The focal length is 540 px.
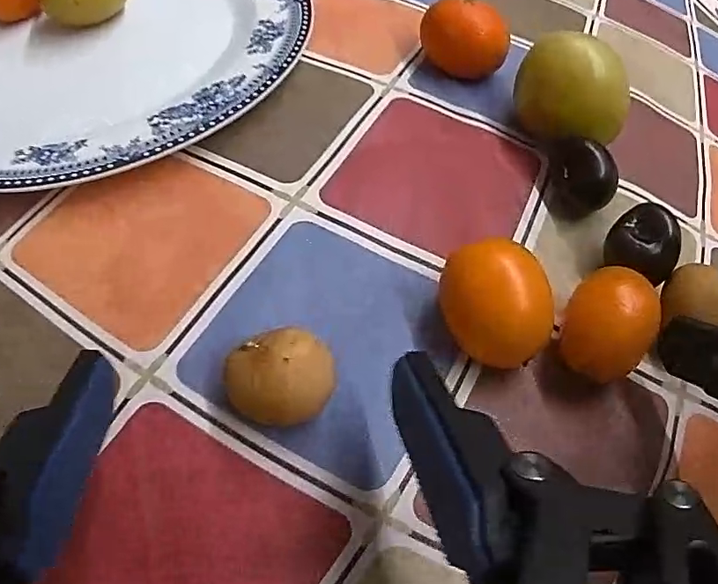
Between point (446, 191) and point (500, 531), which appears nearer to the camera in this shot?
point (500, 531)

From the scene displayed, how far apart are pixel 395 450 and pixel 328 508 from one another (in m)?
0.024

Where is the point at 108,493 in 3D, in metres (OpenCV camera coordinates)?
(-0.062, 0.055, 0.124)

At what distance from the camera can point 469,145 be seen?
0.669 feet

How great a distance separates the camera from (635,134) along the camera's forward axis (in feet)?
0.731

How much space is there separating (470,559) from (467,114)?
0.181 m

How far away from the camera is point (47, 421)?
0.083 metres

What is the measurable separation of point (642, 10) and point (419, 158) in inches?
9.80

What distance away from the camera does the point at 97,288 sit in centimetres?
15.4

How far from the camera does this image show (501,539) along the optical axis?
0.074 metres

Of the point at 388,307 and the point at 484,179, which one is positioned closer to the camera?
the point at 388,307

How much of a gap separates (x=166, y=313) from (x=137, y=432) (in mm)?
38

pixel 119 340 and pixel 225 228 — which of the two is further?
pixel 225 228

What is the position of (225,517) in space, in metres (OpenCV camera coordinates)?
(-0.031, 0.058, 0.127)

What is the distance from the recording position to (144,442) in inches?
5.25

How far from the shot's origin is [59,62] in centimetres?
20.7

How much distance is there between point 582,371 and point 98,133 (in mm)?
184

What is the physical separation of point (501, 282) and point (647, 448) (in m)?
0.075

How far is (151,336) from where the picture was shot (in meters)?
0.149

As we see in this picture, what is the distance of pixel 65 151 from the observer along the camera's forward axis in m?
0.169

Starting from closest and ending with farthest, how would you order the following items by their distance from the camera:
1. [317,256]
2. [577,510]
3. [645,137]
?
[577,510]
[317,256]
[645,137]

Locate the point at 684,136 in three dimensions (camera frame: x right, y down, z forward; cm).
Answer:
(16.8, -6.9, 22.9)

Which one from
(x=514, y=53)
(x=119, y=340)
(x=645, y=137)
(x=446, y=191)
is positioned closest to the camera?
(x=119, y=340)
